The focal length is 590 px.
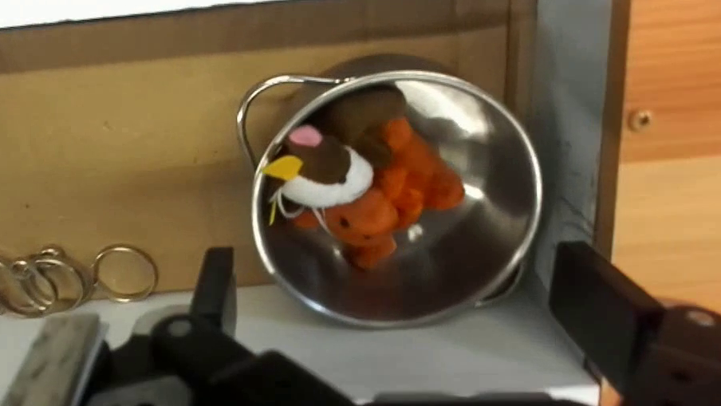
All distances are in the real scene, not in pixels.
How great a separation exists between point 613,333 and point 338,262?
0.160 m

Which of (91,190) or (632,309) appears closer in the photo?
(632,309)

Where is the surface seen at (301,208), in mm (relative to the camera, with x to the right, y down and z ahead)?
(-26, 2, 258)

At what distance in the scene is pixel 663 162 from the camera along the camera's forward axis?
20.5 cm

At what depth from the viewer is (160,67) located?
0.263 m

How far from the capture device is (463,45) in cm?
27.1

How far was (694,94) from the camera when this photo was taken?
0.651 ft

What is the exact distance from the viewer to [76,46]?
25.6 centimetres

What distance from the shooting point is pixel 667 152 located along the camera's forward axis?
20.4cm

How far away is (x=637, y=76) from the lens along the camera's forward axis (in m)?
0.195

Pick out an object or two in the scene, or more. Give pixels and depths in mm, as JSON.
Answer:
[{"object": "counter", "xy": [707, 195], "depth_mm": 210}]

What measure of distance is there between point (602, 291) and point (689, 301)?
0.105 m

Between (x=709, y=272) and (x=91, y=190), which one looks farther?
(x=91, y=190)

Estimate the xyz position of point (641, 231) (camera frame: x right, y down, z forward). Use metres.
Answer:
(0.095, 0.010, 0.212)

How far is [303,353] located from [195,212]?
0.091m

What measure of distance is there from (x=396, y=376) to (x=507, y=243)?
74 millimetres

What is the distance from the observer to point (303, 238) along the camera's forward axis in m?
0.269

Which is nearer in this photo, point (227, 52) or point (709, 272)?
point (709, 272)
